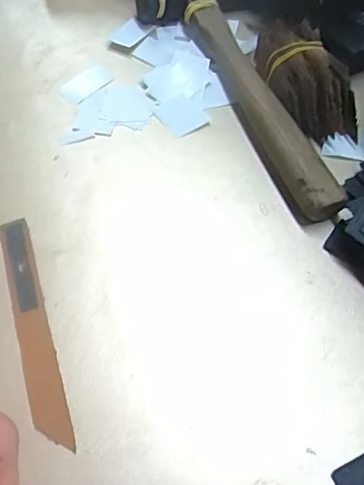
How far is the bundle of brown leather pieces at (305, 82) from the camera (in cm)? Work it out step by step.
Opposite edges: (267, 23), (355, 142)
Real size ≈ 9.2 cm
Size in pixels = √((355 − 267)² + (142 − 23)²) = 148 px
Focal length ≈ 460 px
Depth = focal length × real size ÷ size in pixels = 460 × 9.2 ÷ 148 = 28.6 cm
